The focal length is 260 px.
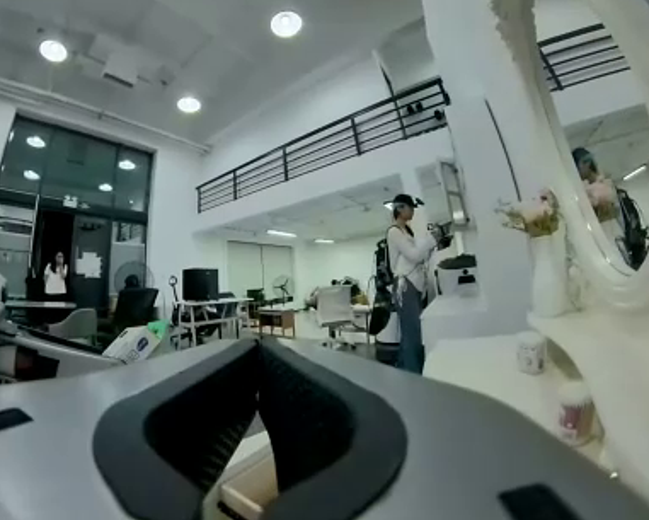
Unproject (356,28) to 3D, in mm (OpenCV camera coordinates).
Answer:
(798, -3898, 3448)

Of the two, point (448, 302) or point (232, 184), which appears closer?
point (448, 302)

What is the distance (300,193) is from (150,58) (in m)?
3.860

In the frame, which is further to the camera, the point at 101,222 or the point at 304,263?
the point at 304,263

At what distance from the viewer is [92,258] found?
12.299 ft

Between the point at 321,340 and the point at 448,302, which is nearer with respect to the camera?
the point at 448,302

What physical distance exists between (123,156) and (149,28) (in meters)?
2.868

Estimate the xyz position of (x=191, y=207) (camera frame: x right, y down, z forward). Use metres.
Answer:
(-3.111, -1.195, 5.418)

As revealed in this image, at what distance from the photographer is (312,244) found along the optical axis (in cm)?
683.2

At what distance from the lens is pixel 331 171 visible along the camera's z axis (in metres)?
4.010

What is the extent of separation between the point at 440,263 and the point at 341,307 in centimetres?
133.2

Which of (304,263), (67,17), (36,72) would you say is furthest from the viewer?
(304,263)

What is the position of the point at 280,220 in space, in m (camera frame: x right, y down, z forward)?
(-0.924, -0.821, 5.367)

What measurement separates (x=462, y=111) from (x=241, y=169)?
468.6 centimetres

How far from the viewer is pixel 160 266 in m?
4.727

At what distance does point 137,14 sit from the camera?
219.6 cm

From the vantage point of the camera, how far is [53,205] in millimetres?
3059

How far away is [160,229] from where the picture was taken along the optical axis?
15.672ft

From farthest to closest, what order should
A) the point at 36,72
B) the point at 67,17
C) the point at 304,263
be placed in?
the point at 304,263 > the point at 36,72 > the point at 67,17

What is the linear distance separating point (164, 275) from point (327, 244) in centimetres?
396.4

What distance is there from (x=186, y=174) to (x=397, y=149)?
4776 millimetres

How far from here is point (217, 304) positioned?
380.9 centimetres

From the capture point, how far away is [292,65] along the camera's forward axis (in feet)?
13.224
